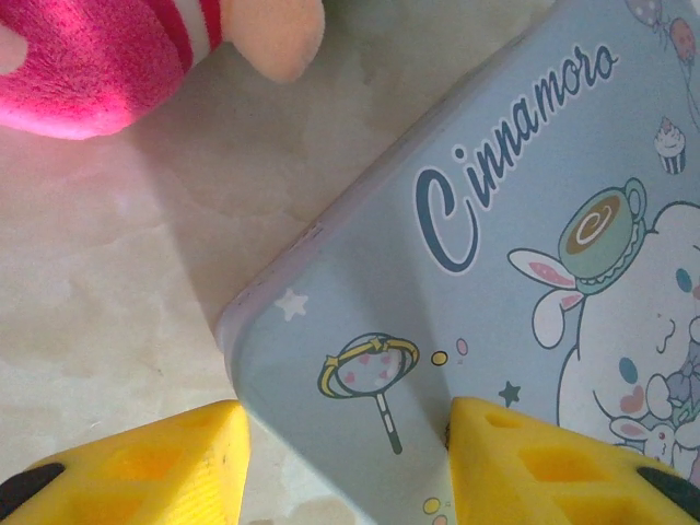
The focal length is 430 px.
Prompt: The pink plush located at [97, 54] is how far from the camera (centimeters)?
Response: 9.2 cm

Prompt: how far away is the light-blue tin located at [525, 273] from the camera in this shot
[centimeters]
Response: 10.4 cm

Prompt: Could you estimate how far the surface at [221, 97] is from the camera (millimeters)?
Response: 153 mm

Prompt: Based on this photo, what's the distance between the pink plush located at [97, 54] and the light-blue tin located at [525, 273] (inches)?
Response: 4.3 in

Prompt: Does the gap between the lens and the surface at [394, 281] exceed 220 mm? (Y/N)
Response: N

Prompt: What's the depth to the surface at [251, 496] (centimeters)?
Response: 14.8 cm

